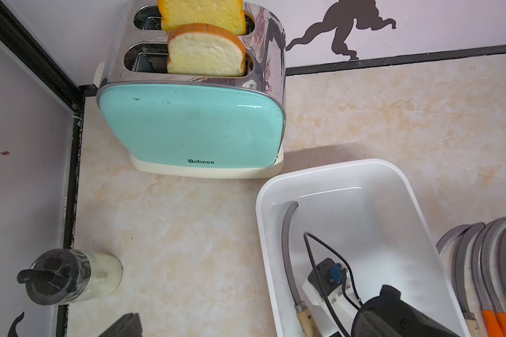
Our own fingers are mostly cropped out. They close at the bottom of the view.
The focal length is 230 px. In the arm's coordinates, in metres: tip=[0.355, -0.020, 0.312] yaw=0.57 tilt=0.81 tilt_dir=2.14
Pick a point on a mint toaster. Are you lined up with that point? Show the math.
Mint toaster: pixel (193, 126)
Going straight down, the gripper lands at: (244, 294)
Offset right in the picture ≈ -0.064 m
Offset up in the picture ≈ 0.189 m
Picture right, in the arm's axes = (cos(yaw), sin(yaw)) = (cos(0.57), sin(0.57)) = (0.842, 0.540)
Picture up, in the arm's axes = (-sin(yaw), cos(yaw)) = (-0.540, 0.842)
Move = offset right × picture right + offset up × picture up = -0.064 × (0.842, 0.540) + 0.189 × (-0.540, 0.842) = (-0.156, 0.125) m
New position = tip + move = (0.355, -0.020) + (-0.156, 0.125) = (0.199, 0.105) m
Distance to move = √((-0.156)² + 0.125²) = 0.200 m
Lined up (within 0.02 m)? 0.200 ≥ 0.02, so no
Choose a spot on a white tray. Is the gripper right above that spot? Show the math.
White tray: pixel (359, 209)
Going straight down, the gripper lands at: (244, 294)
Offset right in the picture ≈ 0.207 m
Offset up in the picture ≈ 0.134 m
Picture right, in the arm's axes = (cos(yaw), sin(yaw)) = (cos(0.57), sin(0.57)) = (0.842, 0.540)
Picture up, in the arm's axes = (-sin(yaw), cos(yaw)) = (-0.540, 0.842)
Move = offset right × picture right + offset up × picture up = 0.207 × (0.842, 0.540) + 0.134 × (-0.540, 0.842) = (0.102, 0.225) m
New position = tip + move = (0.355, -0.020) + (0.102, 0.225) = (0.457, 0.205) m
Distance to move = √(0.102² + 0.225²) = 0.247 m
Lined up (within 0.02 m)? 0.247 ≥ 0.02, so no
